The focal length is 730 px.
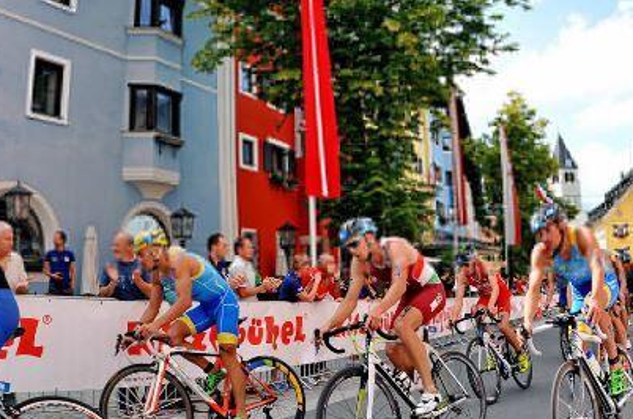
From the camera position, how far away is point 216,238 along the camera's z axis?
10832 mm

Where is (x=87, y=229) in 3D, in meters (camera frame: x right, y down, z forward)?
(-6.24, 0.53, 19.59)

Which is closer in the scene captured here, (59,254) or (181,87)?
(59,254)

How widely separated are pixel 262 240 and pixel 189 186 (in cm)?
477

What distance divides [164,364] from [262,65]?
14.7 meters

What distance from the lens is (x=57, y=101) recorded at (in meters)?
19.7

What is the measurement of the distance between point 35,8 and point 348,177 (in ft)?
31.5

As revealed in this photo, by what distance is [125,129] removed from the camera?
21.2 meters

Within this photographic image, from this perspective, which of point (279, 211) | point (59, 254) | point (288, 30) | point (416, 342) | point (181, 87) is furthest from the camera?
point (279, 211)

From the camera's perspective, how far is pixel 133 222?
68.5 ft

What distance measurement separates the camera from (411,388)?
6099 millimetres

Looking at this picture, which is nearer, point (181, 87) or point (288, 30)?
point (288, 30)

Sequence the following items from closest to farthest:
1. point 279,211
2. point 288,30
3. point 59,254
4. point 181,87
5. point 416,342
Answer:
point 416,342 → point 59,254 → point 288,30 → point 181,87 → point 279,211

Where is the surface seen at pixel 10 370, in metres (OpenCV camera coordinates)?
(-2.98, 1.57, 6.99)

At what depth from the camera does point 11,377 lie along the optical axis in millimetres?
6989

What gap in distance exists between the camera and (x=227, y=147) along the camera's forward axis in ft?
83.4

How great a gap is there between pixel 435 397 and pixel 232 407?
172 centimetres

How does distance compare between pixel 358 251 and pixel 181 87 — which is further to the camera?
pixel 181 87

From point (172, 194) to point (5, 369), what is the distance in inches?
620

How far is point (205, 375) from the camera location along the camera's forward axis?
248 inches

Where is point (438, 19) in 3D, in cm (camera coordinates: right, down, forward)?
(275, -431, 1666)

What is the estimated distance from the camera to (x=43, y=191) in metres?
18.6

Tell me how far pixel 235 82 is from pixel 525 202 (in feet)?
82.4
